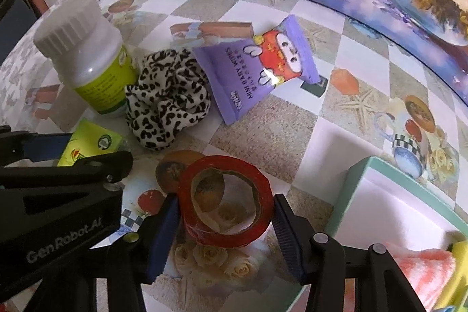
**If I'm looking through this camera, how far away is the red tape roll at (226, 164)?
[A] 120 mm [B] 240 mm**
A

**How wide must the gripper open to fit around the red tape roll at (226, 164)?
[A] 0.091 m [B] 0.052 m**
B

